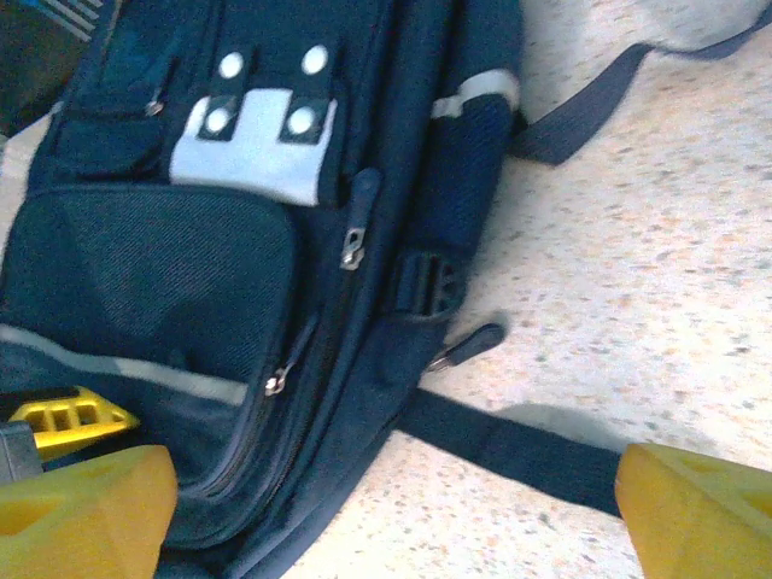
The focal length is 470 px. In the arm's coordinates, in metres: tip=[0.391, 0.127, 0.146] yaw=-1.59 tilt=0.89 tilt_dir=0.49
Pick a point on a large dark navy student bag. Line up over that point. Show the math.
Large dark navy student bag: pixel (181, 278)
Spot straight below the gripper: (554, 450)
Gap right in the image ~ -0.153 m
Gap up in the image ~ 0.082 m
Image right, in the arm's axes = (cos(yaw), sin(yaw)) = (cos(-1.59), sin(-1.59)) = (-0.019, -1.000)
Image up, in the arm's axes = (-sin(yaw), cos(yaw)) = (1.000, -0.019)
Move = gap right * image right + gap up * image up = -0.153 * (-0.019, -1.000) + 0.082 * (1.000, -0.019) = (0.085, 0.151) m
Target = tip + move = (0.391, 0.127) + (0.085, 0.151) = (0.476, 0.278) m
Distance to move = sqrt(0.085**2 + 0.151**2) = 0.173 m
Lined up already (within 0.02 m)? 0.173 >= 0.02, so no
